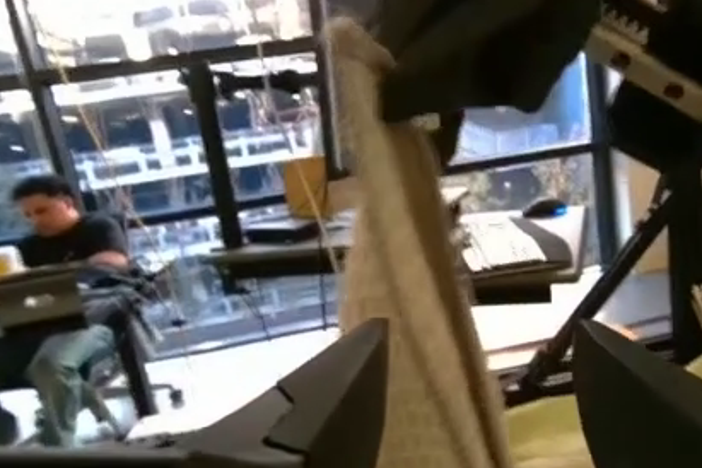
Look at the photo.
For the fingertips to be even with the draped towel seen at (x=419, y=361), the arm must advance 0.027 meters.
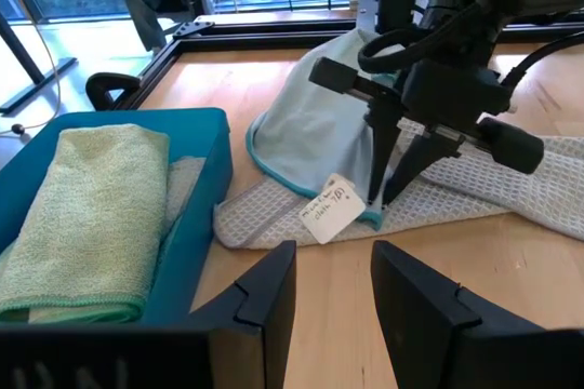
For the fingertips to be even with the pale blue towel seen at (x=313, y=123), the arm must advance 0.311 meters.
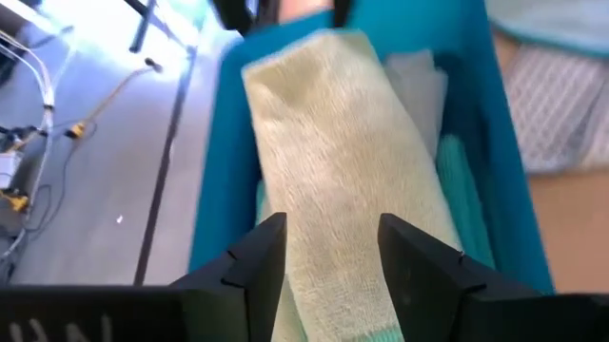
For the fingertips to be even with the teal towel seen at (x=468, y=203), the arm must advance 0.063 meters.
